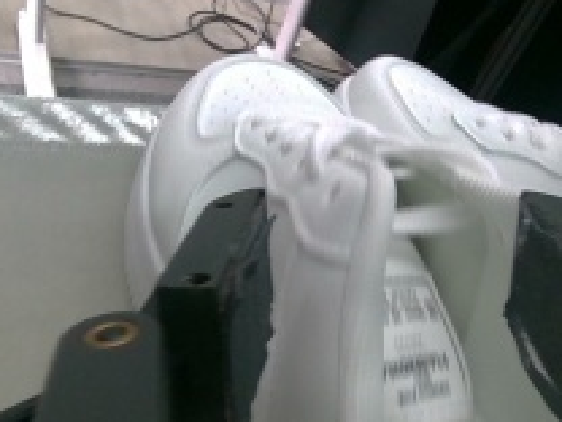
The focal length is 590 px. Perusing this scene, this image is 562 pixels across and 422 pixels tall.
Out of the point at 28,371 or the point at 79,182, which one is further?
the point at 79,182

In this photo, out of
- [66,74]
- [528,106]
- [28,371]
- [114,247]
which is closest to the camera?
[28,371]

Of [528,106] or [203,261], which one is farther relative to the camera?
[528,106]

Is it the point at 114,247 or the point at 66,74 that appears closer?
the point at 114,247

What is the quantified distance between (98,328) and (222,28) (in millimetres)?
2225

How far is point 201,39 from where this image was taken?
82.46 inches

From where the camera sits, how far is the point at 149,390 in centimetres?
6.4

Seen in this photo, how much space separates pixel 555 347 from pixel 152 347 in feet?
0.205

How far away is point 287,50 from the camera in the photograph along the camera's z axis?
203.9 centimetres

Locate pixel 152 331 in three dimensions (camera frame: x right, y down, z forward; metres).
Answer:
(-0.016, 0.015, 0.075)

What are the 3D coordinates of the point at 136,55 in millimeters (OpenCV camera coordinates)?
(-431, -471, 1889)

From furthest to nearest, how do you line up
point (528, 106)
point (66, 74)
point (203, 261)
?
point (66, 74) → point (528, 106) → point (203, 261)

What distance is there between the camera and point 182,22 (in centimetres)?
212.2

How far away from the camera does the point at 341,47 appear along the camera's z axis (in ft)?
6.675

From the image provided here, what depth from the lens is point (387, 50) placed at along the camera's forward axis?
6.075 ft

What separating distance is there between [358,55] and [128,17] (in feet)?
2.483

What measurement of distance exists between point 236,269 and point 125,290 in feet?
0.476

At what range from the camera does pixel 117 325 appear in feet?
0.253

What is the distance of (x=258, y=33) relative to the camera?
2252mm

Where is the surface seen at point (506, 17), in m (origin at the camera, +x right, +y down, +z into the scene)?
(0.590, -0.505, 1.497)

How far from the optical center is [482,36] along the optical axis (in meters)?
1.567

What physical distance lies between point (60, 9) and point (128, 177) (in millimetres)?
1862
